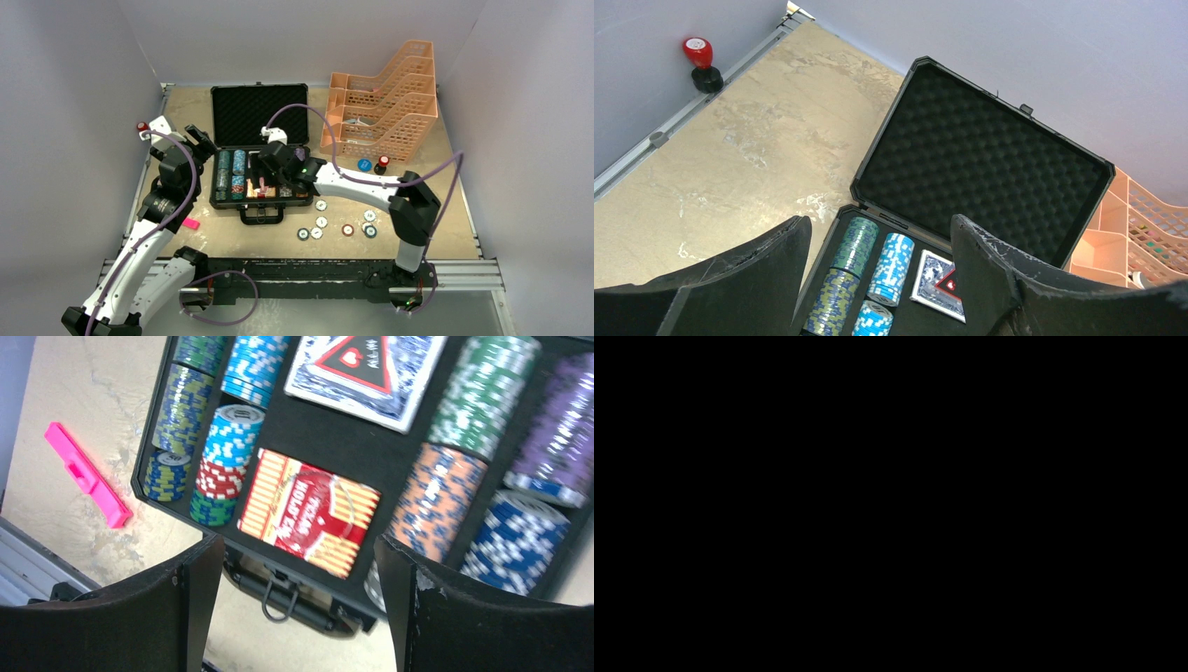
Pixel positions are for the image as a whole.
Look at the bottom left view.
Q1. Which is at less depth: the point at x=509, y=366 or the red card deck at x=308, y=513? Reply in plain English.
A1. That's the point at x=509, y=366.

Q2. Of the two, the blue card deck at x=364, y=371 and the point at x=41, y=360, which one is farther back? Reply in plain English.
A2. Farther: the point at x=41, y=360

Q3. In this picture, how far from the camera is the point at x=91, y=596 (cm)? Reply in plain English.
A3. Somewhere near 7.4 centimeters.

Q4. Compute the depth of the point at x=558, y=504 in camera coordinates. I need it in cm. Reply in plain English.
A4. 17.1 centimeters from the camera.

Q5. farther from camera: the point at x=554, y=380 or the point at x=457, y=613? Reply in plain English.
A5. That would be the point at x=554, y=380.

